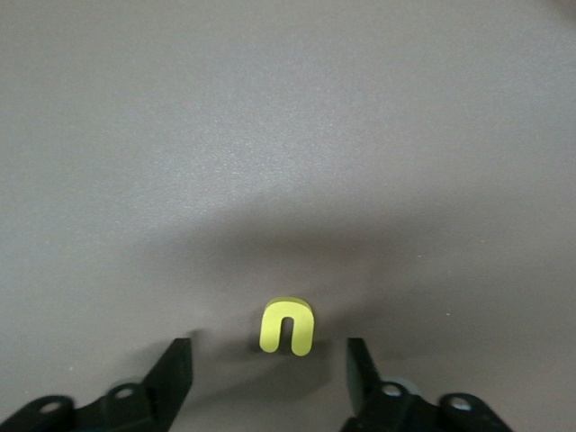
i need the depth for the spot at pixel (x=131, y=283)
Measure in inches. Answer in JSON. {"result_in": 6.3}
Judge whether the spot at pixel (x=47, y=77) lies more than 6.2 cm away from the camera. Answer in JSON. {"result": true}
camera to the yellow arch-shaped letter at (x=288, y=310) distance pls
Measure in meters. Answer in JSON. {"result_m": 0.156}
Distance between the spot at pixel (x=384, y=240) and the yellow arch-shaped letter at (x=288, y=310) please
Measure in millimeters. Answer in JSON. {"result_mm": 54}
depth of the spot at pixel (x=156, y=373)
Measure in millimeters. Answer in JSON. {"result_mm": 123}
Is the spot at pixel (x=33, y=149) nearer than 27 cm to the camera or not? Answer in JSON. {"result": true}
